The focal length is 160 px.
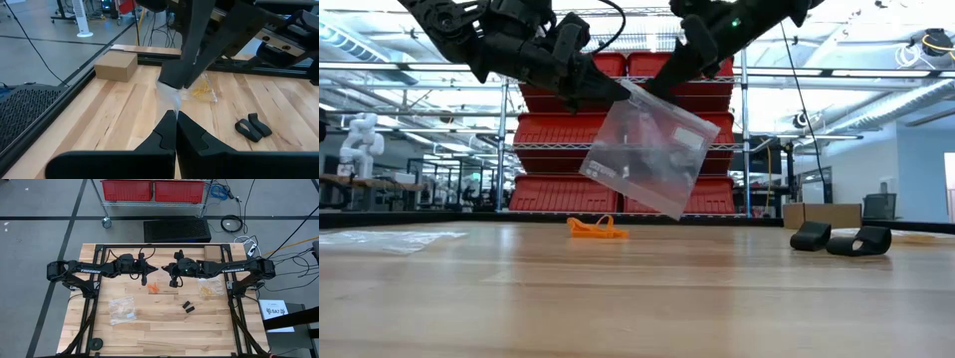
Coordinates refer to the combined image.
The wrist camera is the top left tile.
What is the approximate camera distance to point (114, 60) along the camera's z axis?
51.0cm

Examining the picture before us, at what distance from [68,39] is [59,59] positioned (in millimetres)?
883

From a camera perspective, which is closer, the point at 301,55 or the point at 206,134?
the point at 206,134

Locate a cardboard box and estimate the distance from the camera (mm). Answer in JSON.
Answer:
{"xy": [115, 66], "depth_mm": 480}

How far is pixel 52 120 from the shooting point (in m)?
0.36

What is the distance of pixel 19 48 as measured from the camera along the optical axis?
260.6cm

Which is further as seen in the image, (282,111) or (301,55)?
(282,111)

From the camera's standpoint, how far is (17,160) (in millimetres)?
285

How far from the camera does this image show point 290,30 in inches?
5.51

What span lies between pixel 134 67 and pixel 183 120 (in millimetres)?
472

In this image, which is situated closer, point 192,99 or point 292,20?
point 292,20

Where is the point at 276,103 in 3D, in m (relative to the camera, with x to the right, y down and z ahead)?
(0.318, 0.033, 0.437)

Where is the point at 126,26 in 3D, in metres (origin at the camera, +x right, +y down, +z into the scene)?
(-0.799, -1.531, 3.782)

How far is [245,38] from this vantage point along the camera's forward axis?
140 mm

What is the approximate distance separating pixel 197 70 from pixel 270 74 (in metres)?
0.56

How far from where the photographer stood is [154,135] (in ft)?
0.23

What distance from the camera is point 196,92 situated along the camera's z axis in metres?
0.47

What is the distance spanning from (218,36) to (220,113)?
30.6 cm
